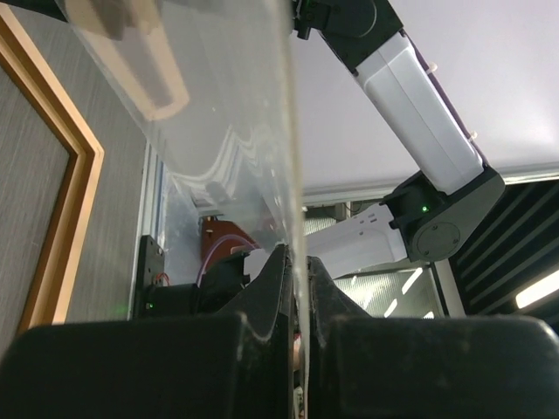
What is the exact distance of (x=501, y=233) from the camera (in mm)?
3172

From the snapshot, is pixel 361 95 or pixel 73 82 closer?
pixel 73 82

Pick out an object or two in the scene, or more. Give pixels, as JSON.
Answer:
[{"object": "sheet", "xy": [228, 113]}]

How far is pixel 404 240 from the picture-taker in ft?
1.38

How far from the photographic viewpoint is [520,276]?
9.738ft

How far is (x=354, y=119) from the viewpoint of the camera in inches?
26.36

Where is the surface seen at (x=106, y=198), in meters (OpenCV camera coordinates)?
(-0.193, -0.012, 0.438)

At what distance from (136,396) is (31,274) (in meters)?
0.33

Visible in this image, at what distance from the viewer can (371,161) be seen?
779 millimetres

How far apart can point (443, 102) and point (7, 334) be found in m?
0.39

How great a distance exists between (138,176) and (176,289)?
16.9 cm

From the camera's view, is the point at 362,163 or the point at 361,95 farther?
the point at 362,163

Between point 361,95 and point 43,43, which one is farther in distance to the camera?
point 361,95

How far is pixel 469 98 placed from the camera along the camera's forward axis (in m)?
0.65

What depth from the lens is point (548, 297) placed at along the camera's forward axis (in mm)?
2719

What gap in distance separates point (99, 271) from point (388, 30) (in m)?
0.36

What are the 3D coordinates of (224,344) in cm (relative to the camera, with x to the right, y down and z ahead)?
(-0.5, 1.2, 3.3)

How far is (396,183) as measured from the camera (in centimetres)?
84.5
